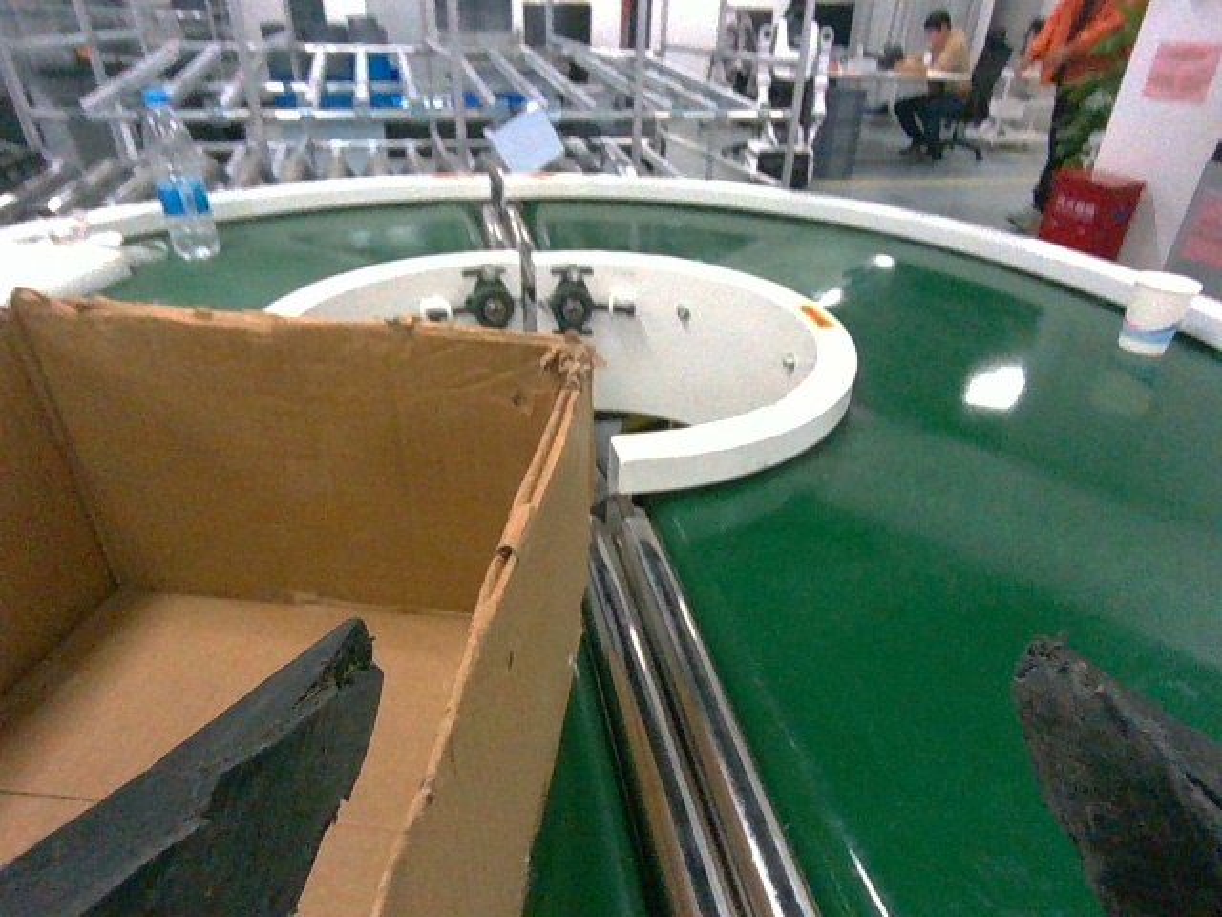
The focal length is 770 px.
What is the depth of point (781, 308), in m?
0.91
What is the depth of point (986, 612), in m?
0.53
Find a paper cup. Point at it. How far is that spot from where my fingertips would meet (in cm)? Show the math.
Where the fingertips would meet: pixel (690, 649), depth ≈ 10.1 cm
Paper cup: pixel (1150, 312), depth ≈ 91.6 cm
Forward = object depth − fingertip depth = 91.6 − 10.1 = 81.5 cm
Right of the fingertips ≈ 62.6 cm
Down from the fingertips ≈ -21.9 cm
Total distance = √(forward² + right² + down²) = √(81.5² + 62.6² + (-21.9)²) = 105.1 cm
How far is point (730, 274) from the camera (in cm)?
100.9
